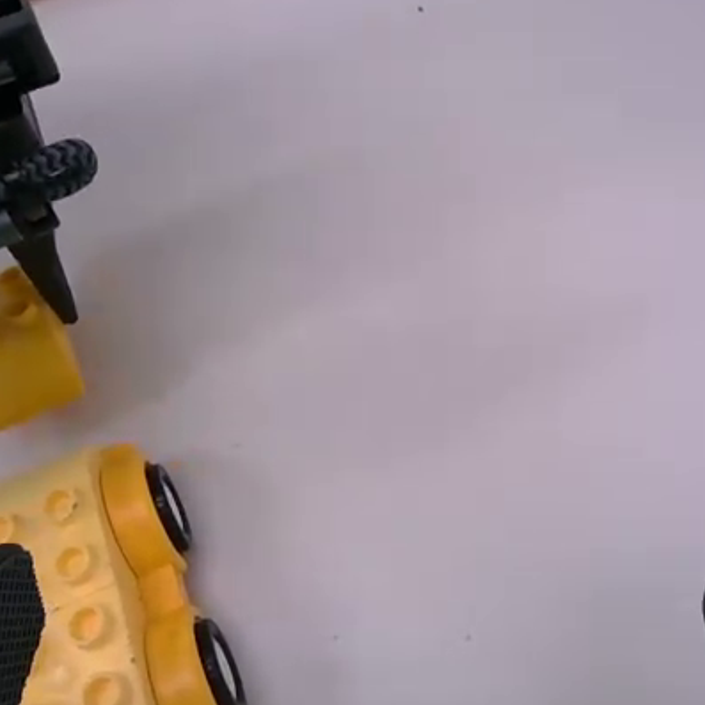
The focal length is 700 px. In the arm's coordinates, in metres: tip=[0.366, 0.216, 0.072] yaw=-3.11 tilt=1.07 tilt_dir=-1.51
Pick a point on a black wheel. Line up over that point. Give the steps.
Black wheel: pixel (167, 501)
Going straight down, the gripper lands at: (394, 693)
Offset right in the picture ≈ -0.061 m
Offset up in the picture ≈ 0.044 m
Picture right, in the arm's axes = (cos(yaw), sin(yaw)) = (cos(-3.11), sin(-3.11)) = (-1.000, -0.032)
Picture up, in the arm's axes = (-sin(yaw), cos(yaw)) = (0.032, -1.000)
Move = offset right × picture right + offset up × picture up = -0.061 × (-1.000, -0.032) + 0.044 × (0.032, -1.000) = (0.062, -0.042) m
New position = tip + move = (0.366, 0.216) + (0.062, -0.042) = (0.428, 0.174) m
Length of the move = √(0.062² + (-0.042)²) = 0.075 m
Lined up before moving (within 0.02 m)? 0.075 ≥ 0.02, so no
